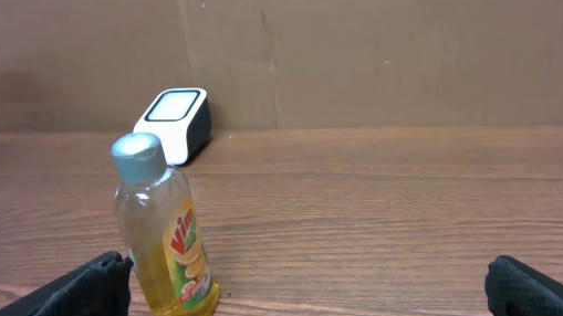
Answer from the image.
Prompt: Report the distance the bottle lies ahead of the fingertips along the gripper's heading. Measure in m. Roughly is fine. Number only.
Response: 0.13

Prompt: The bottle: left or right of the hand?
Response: left

